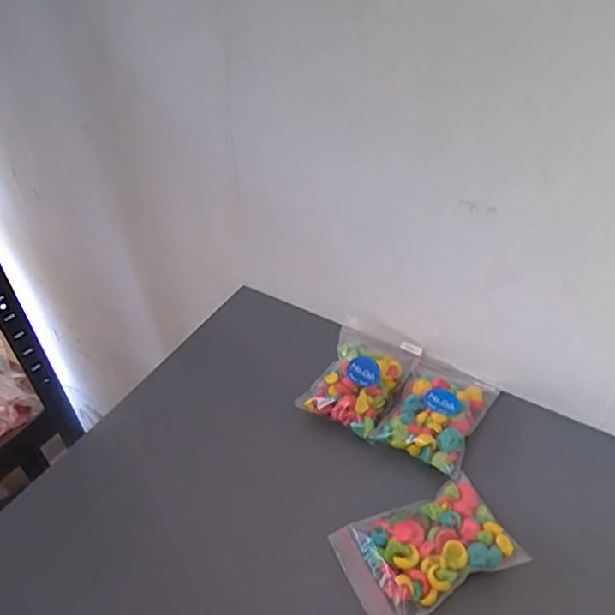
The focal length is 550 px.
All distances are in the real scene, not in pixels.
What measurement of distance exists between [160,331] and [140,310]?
0.211 feet

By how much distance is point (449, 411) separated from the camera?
448 millimetres

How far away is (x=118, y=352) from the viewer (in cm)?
105.5

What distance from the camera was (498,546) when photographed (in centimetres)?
36.8

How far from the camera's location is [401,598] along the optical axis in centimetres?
35.9

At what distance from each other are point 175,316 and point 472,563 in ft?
2.358

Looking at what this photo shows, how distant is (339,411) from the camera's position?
0.458m

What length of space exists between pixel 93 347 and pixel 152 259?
303mm

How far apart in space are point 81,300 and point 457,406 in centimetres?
73.2

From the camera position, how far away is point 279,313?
55.4cm

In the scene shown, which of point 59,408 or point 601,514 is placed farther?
point 59,408

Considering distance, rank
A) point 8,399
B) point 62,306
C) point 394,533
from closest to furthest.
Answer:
point 394,533, point 8,399, point 62,306

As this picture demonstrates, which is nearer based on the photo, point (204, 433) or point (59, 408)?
point (204, 433)

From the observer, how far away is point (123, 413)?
1.613 ft

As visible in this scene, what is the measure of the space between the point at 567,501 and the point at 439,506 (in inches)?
4.06

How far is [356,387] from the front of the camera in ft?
1.546

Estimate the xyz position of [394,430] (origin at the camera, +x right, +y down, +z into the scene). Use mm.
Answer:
(71, 100, 444)

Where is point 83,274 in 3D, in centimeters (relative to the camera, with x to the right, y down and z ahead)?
(-37.0, -5.5, 90.3)

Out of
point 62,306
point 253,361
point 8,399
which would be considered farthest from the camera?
point 62,306

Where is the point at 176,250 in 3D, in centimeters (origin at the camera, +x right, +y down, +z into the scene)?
(-19.9, -8.7, 83.2)

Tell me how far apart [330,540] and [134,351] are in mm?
740

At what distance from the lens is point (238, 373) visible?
50.4 centimetres
